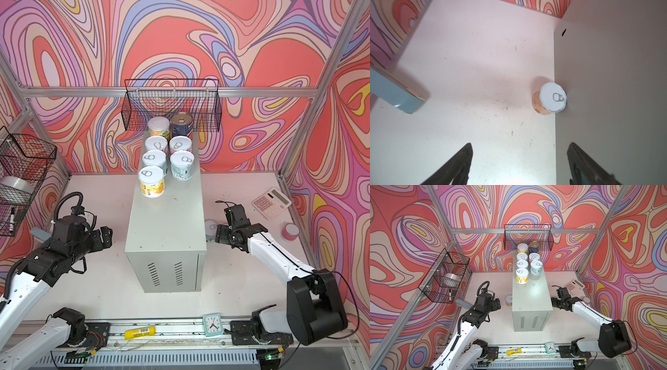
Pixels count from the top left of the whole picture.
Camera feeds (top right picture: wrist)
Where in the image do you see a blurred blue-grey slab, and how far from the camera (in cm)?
[397,94], 21.1 cm

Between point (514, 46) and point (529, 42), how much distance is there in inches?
2.40

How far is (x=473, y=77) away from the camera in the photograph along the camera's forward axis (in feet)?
1.000

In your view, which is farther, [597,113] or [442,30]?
[442,30]

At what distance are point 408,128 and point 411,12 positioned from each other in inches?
14.61

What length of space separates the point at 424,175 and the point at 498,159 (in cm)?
15.4

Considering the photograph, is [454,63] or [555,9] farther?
[555,9]

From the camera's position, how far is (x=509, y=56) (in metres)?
0.351

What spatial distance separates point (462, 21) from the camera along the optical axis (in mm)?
356

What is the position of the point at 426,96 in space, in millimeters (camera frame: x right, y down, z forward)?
(-238, 13, 266)

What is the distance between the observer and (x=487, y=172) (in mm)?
242

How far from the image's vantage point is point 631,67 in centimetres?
15.0

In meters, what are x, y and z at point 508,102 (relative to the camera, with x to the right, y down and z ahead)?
(-0.031, 0.033, 0.302)

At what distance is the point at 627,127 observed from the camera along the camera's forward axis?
14.4 centimetres

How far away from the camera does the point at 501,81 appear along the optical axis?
12.54 inches

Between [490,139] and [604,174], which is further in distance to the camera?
[490,139]

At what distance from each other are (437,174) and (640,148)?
20.9 centimetres

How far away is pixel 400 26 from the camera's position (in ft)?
1.088
